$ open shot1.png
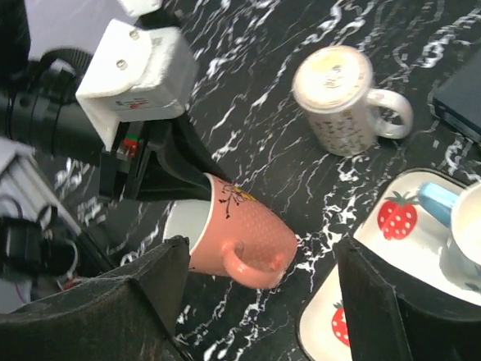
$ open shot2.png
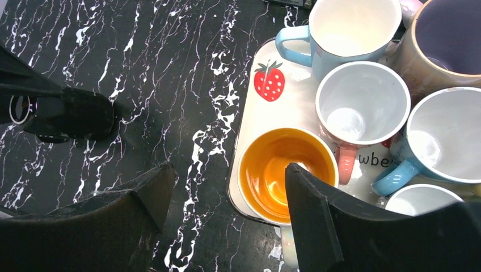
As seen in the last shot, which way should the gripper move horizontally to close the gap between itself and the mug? right
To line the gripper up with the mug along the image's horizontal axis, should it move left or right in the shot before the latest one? right
